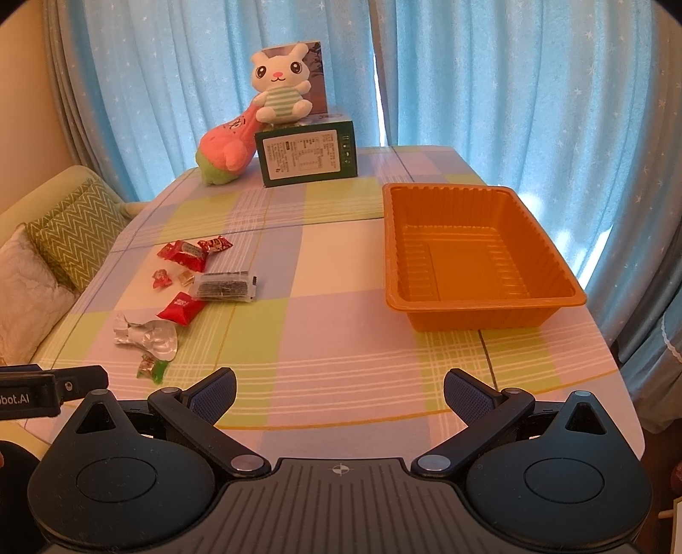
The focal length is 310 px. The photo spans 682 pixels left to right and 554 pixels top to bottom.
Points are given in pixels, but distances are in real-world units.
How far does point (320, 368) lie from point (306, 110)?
519 millimetres

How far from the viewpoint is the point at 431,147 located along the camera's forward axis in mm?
789

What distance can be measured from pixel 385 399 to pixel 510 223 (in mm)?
330

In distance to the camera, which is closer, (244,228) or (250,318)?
(250,318)

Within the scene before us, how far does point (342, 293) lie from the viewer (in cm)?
40.0

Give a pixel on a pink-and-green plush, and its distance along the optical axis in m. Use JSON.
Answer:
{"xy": [226, 149], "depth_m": 0.647}

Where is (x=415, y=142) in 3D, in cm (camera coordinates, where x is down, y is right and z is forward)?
(-46.9, 23.5, 88.3)

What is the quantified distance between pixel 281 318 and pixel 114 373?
23.4cm

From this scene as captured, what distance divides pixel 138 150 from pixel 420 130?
119.4 centimetres

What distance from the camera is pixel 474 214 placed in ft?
1.55

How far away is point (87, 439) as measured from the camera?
0.05 metres

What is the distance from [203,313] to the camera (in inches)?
15.59

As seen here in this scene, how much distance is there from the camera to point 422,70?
2.393 ft

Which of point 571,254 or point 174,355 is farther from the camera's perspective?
point 571,254

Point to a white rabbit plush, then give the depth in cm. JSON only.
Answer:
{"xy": [281, 93], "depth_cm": 55.6}

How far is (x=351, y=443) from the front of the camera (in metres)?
0.26

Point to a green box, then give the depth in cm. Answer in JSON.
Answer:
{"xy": [307, 157], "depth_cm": 62.3}

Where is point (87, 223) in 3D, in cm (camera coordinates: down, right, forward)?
(-29.0, -100.9, 97.2)

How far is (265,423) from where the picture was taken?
28.0 cm

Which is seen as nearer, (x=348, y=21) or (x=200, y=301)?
(x=200, y=301)
